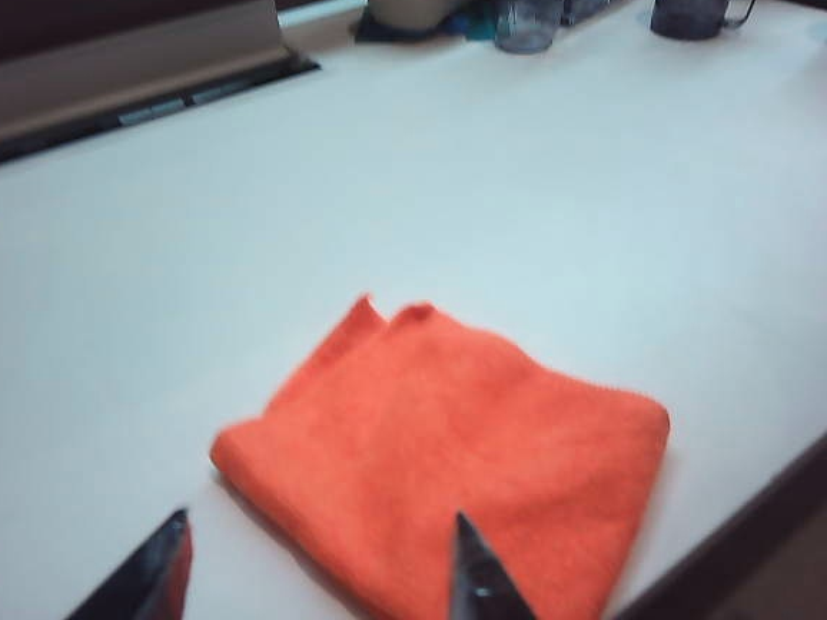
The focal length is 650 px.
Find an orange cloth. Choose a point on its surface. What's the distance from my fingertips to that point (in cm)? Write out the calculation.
Where the fingertips would meet: pixel (317, 538), depth ~ 9.5 cm
Orange cloth: pixel (461, 463), depth ~ 29.9 cm
Forward = object depth - fingertip depth = 29.9 - 9.5 = 20.4 cm
Right of the fingertips ~ 4.6 cm
Down from the fingertips ~ 4.7 cm
Total distance = sqrt(forward**2 + right**2 + down**2) = sqrt(20.4**2 + 4.6**2 + 4.7**2) = 21.4 cm
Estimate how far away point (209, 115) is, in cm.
61.8
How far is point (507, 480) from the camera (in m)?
0.289
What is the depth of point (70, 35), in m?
0.652
